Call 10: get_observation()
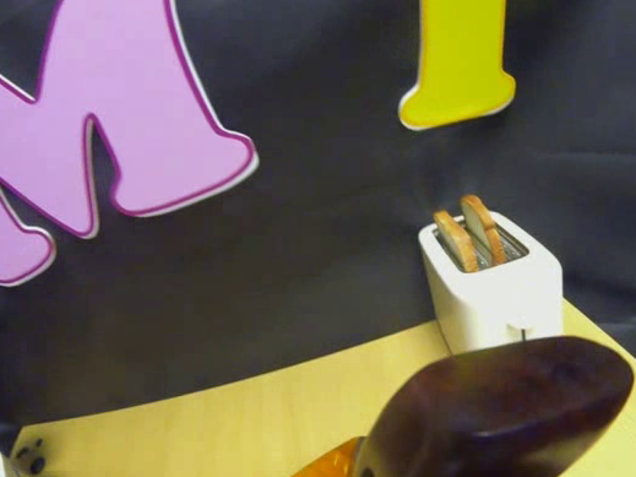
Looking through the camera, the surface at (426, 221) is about 487 mm away.
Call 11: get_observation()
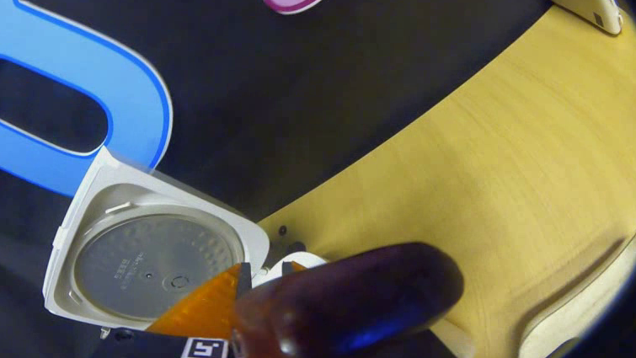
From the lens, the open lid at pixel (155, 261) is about 218 mm away.
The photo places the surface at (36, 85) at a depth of 138 mm.
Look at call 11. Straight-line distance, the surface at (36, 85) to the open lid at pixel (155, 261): 241 mm.
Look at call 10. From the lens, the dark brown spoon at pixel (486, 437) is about 40 mm away.
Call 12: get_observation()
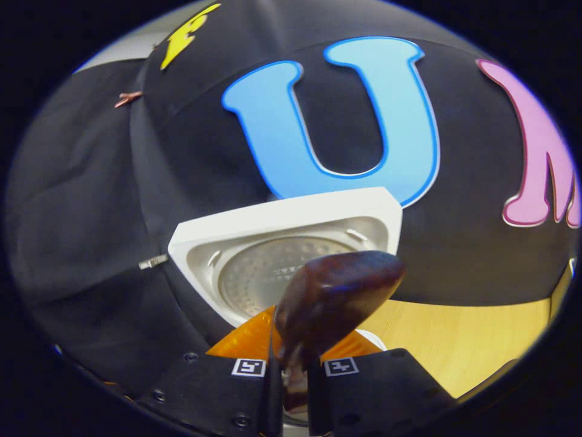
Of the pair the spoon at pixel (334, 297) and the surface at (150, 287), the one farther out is the surface at (150, 287).
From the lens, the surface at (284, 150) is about 270 mm away.
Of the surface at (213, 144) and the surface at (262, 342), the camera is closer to the surface at (262, 342).
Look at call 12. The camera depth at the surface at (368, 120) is 199 mm.
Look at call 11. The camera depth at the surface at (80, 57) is 145 mm.
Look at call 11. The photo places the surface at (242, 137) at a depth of 320 mm.
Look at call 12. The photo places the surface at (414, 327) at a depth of 336 mm.
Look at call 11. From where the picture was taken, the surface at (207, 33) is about 191 mm away.
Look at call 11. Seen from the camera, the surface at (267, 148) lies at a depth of 356 mm.
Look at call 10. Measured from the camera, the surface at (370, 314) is 538 mm away.
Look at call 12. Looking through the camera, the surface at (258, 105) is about 239 mm away.
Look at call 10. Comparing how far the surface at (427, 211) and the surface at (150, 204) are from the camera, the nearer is the surface at (150, 204).
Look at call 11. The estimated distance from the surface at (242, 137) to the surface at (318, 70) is 131 mm.
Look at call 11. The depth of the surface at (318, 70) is 277 mm.
